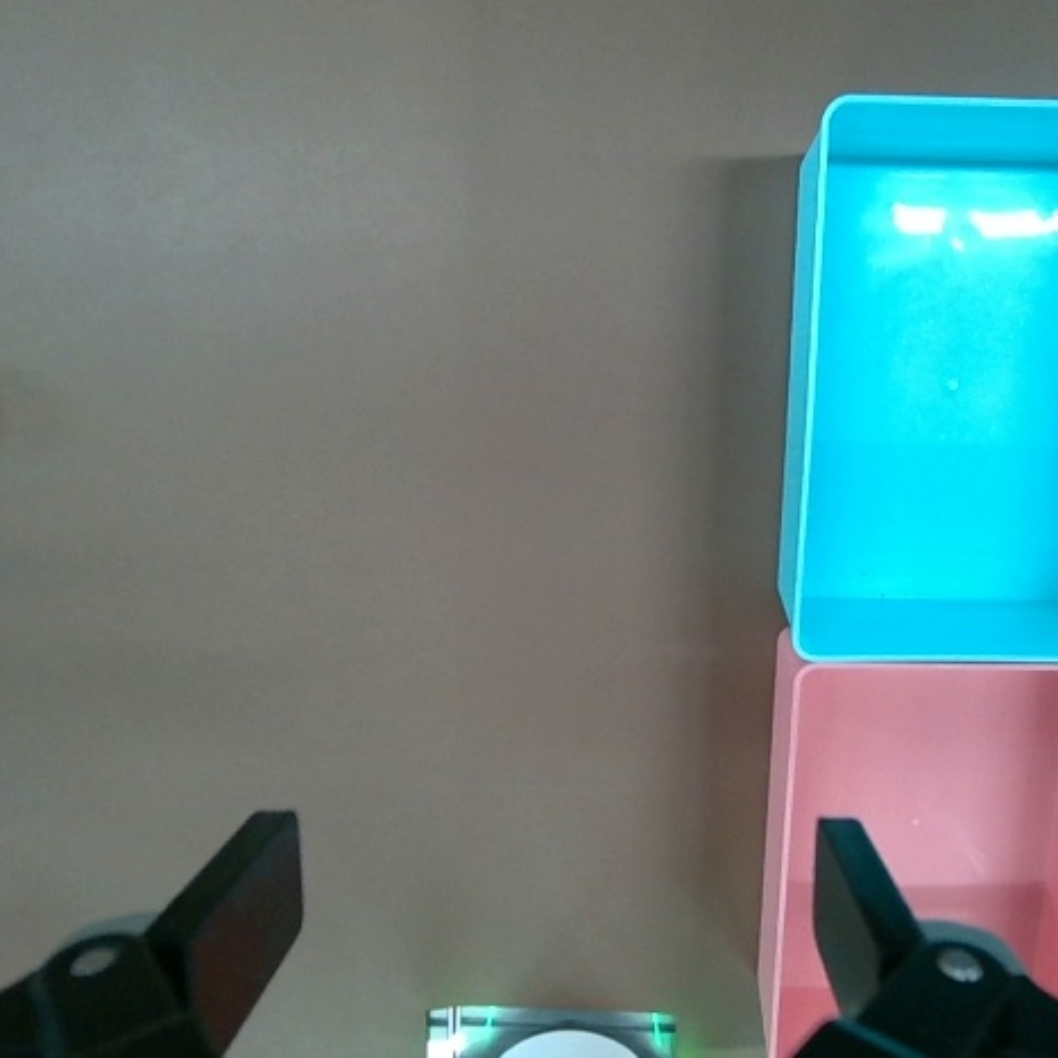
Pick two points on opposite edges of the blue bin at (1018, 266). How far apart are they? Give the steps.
Real size ≈ 32.0 cm
Edges: (1003, 661), (1033, 100)
Size in the image = √((1033 - 1003)² + (661 - 100)²) = 562 px
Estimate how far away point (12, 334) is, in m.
0.579
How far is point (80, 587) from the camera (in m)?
0.613
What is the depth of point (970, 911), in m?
0.672
